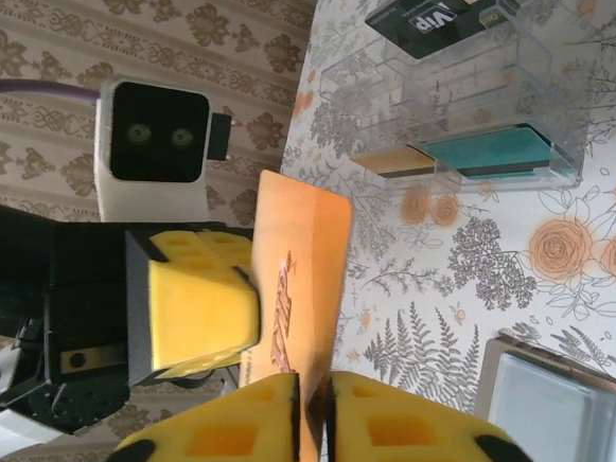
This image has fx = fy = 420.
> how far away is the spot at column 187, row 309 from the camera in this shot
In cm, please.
12.5 cm
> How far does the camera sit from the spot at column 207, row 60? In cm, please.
69.1 cm
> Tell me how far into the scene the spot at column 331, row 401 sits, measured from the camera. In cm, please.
7.6 cm
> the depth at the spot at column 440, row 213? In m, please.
0.365 m
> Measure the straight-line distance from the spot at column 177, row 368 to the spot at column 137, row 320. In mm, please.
24 mm
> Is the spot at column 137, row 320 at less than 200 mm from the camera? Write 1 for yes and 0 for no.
1
